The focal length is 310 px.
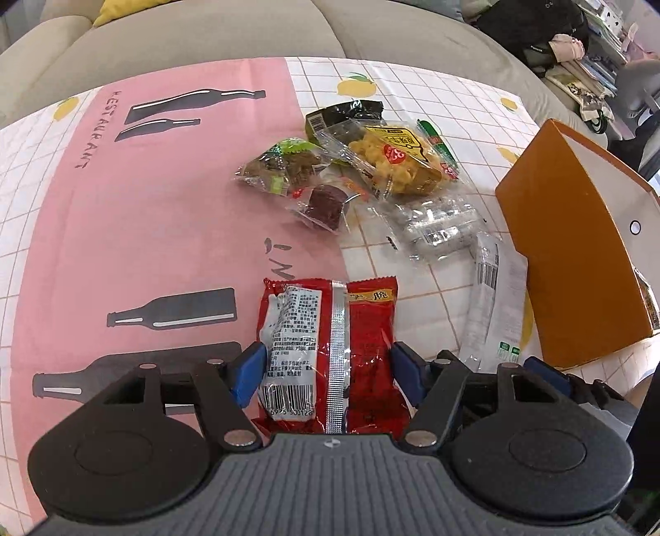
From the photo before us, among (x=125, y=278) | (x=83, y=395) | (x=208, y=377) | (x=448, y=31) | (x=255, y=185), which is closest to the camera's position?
(x=208, y=377)

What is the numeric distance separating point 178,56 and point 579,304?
608mm

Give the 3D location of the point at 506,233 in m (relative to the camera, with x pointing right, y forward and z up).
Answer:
(0.181, 0.280, 0.043)

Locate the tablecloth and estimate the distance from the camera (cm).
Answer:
(164, 230), 21.7 cm

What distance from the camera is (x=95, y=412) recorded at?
0.056m

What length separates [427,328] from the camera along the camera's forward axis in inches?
8.56

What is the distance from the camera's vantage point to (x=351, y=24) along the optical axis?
509 millimetres

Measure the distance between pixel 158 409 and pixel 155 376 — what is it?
1.9cm

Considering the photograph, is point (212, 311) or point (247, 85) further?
point (247, 85)

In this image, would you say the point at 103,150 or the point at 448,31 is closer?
the point at 103,150

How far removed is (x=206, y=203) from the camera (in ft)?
0.770

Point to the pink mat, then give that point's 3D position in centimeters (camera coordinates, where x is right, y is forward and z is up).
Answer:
(123, 230), at (-17.1, 21.0, 3.6)

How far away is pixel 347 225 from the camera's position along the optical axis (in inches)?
9.70

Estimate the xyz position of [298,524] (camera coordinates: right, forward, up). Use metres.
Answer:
(-0.005, 0.038, -0.041)

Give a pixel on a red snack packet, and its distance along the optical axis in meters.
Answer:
(330, 354), 0.133 meters

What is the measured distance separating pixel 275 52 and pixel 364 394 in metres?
0.496

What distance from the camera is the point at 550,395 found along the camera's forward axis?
6.6 centimetres

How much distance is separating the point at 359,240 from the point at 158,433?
20.8cm

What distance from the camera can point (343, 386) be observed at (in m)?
0.129

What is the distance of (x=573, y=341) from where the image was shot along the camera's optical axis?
7.38 inches
